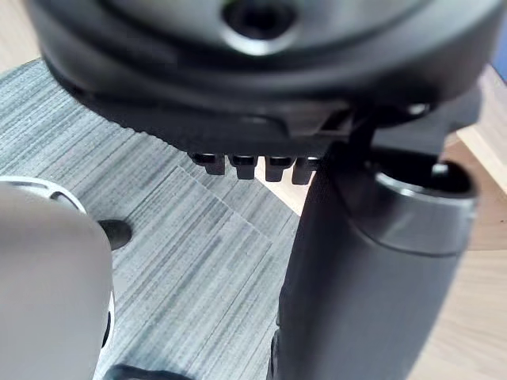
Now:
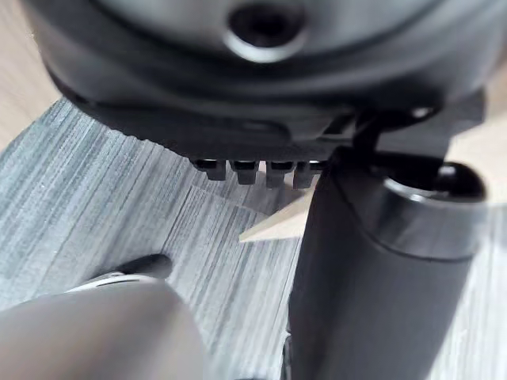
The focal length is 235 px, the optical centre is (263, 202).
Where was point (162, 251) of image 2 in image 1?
[127, 219]
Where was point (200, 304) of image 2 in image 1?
[148, 282]
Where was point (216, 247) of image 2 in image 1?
[183, 232]
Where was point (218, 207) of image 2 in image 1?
[197, 194]
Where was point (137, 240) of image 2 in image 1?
[105, 200]
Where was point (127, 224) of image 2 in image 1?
[100, 182]
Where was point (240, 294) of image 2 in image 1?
[192, 286]
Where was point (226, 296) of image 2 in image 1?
[177, 283]
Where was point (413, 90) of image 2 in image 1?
on the gripper
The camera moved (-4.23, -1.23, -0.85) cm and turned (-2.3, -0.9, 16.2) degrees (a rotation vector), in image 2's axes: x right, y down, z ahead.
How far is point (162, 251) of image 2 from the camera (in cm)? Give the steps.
Match in image 1: (127, 219)
Lens distortion: small
Without the rotation = (127, 219) rotated by (2.3, 0.9, -16.2) degrees = (141, 246)
Disparity in x = 141 − 162 = -21 px
Pixels from centre = 141 − 263 = -122 px
Depth = (focal length × move right − pixels from centre × move ahead) / disparity = (235 × (-4.23) − (-122) × (-0.85)) / (-21) = (-994.05 − 103.7) / (-21) = -1097.75 / (-21) = 52.3 cm
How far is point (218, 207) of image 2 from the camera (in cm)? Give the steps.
Match in image 1: (197, 194)
Lens distortion: small
Without the rotation = (197, 194) rotated by (2.3, 0.9, -16.2) degrees = (200, 203)
Disparity in x = 200 − 218 = -18 px
Pixels from centre = 200 − 263 = -63 px
Depth = (focal length × move right − pixels from centre × move ahead) / disparity = (235 × (-4.23) − (-63) × (-0.85)) / (-18) = (-994.05 − 53.55) / (-18) = -1047.6 / (-18) = 58.2 cm
